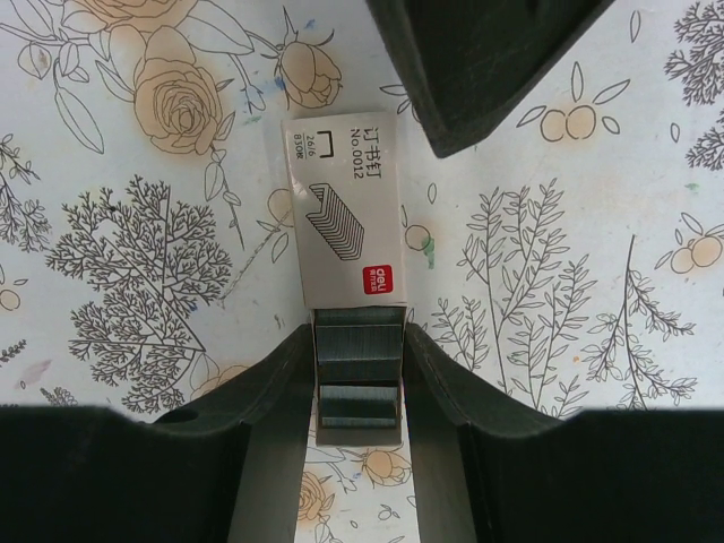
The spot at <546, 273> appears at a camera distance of 145 mm.
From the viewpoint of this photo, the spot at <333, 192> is 122 mm away.
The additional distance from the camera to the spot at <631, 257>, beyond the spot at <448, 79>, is 65 mm.
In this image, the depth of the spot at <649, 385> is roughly 158 mm.
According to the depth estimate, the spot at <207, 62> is 126 mm from the camera.
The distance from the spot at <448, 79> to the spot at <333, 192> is 51 mm.
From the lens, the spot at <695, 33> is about 122 mm away.
